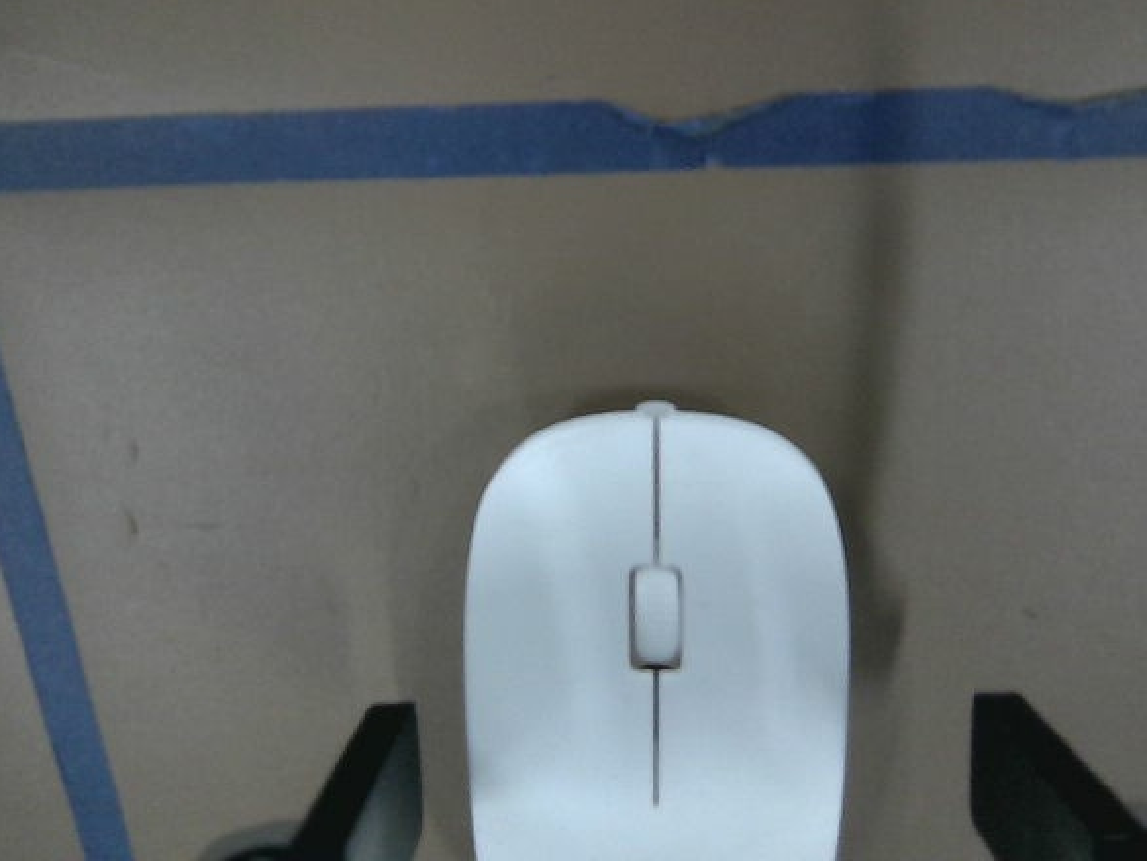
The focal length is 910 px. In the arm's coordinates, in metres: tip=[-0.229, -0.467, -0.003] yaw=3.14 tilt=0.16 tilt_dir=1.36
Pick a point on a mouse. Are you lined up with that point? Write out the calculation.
Mouse: at (659, 577)
Where the gripper would land: (688, 718)
Error right in the picture ≈ -0.004 m
Error up in the picture ≈ 0.035 m
Picture right, in the arm's axes = (cos(yaw), sin(yaw)) = (cos(3.14), sin(3.14)) = (-1.000, 0.002)
Picture up, in the arm's axes = (-sin(yaw), cos(yaw)) = (-0.002, -1.000)
Move = error right × picture right + error up × picture up = -0.004 × (-1.000, 0.002) + 0.035 × (-0.002, -1.000) = (0.004, -0.035) m
Target = tip + move = (-0.229, -0.467) + (0.004, -0.035) = (-0.225, -0.502) m
Distance to move = √(0.004² + (-0.035)²) = 0.035 m
Lined up (within 0.02 m)? 0.035 ≥ 0.02, so no
